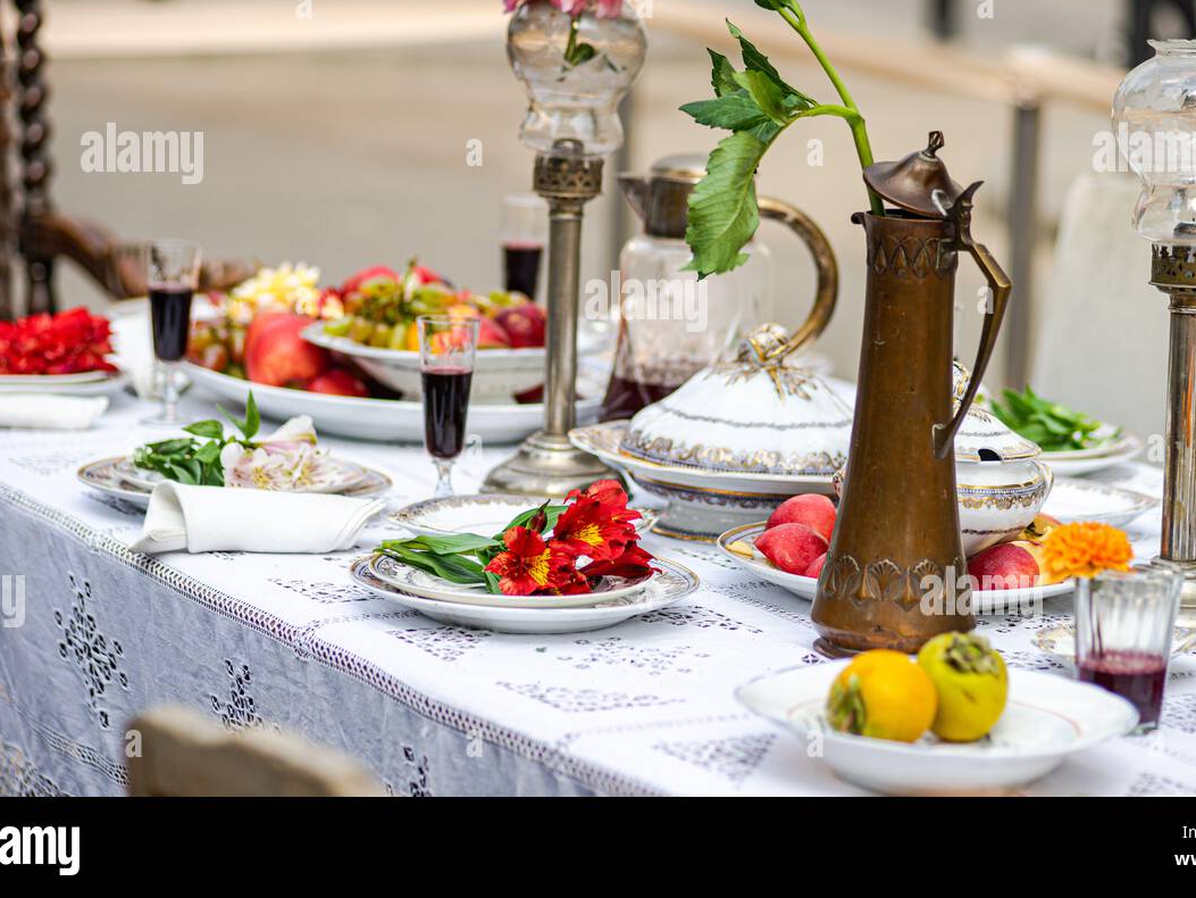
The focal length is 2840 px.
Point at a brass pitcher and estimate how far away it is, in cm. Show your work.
Location: (908, 421)
Edges: (886, 647), (935, 132)
Size in pixels = sqrt((935 - 886)^2 + (647 - 132)^2) = 517 px
Real size ≈ 33.0 cm
Depth = focal length * real size / size in pixels = 2840 * 33.0 / 517 = 181.3 cm
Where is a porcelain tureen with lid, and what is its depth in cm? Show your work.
Location: (733, 440)
Edges: (605, 460), (844, 401)
Size in pixels = sqrt((844 - 605)^2 + (460 - 401)^2) = 246 px
Real size ≈ 18.5 cm
Depth = focal length * real size / size in pixels = 2840 * 18.5 / 246 = 213.6 cm
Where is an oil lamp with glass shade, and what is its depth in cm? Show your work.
Location: (1193, 240)
Edges: (1193, 41), (1193, 626)
Size in pixels = 626 - 41 = 585 px
Real size ≈ 38.9 cm
Depth = focal length * real size / size in pixels = 2840 * 38.9 / 585 = 188.8 cm
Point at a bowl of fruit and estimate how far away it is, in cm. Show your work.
Location: (939, 716)
Edges: (738, 699), (1137, 722)
Size in pixels = sqrt((1137 - 738)^2 + (722 - 699)^2) = 400 px
Real size ≈ 22.9 cm
Depth = focal length * real size / size in pixels = 2840 * 22.9 / 400 = 162.6 cm
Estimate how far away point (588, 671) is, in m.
1.81
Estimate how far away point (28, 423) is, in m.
2.46
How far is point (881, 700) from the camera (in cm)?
161.4
